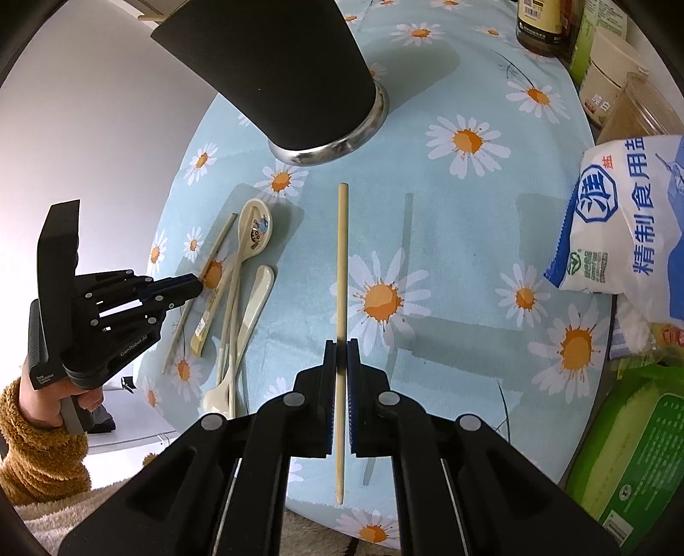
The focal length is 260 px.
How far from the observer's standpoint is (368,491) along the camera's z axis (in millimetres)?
144

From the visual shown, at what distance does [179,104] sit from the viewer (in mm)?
1020

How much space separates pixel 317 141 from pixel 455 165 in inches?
4.12

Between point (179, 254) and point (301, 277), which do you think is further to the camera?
point (179, 254)

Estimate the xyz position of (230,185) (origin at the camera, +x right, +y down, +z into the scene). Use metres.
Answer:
(-0.111, -0.100, 0.237)

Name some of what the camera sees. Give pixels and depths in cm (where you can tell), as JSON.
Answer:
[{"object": "cartoon-printed spoon", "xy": [252, 233], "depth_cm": 20.9}, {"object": "green package", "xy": [633, 453]}, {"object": "wooden chopstick", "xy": [342, 257], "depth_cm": 13.3}]

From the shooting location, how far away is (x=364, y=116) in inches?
6.92

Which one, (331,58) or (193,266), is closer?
(331,58)

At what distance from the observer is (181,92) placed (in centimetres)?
99.7

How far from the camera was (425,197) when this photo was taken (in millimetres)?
162

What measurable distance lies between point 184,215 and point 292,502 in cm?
31.7

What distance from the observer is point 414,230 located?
0.162 meters

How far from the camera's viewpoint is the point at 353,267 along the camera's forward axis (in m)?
0.174

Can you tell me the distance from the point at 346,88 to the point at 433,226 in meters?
0.114

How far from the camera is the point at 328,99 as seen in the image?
0.480 feet

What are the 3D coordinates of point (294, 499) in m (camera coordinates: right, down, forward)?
(-0.037, 0.180, 0.162)

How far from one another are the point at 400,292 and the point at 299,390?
3.75 inches
